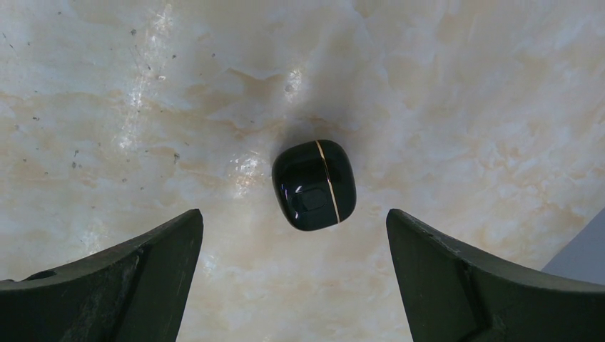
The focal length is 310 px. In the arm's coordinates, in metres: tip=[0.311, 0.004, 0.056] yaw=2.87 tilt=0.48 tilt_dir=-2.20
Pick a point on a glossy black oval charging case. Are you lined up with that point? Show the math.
Glossy black oval charging case: at (314, 182)
Spot straight below the gripper: (288, 195)
Gap right in the picture ≈ 0.014 m
Gap up in the picture ≈ 0.007 m
Picture right, in the arm's axes = (cos(yaw), sin(yaw)) = (cos(2.87), sin(2.87)) = (-0.963, 0.268)
Picture up, in the arm's axes = (-sin(yaw), cos(yaw)) = (-0.268, -0.963)
Move = gap right × picture right + gap up × picture up = 0.014 × (-0.963, 0.268) + 0.007 × (-0.268, -0.963) = (-0.015, -0.003) m
Target = tip + move = (0.311, 0.004) + (-0.015, -0.003) = (0.296, 0.001) m
Distance to move = √((-0.015)² + (-0.003)²) = 0.015 m
Lined up (within 0.02 m)? 0.015 < 0.02, so yes
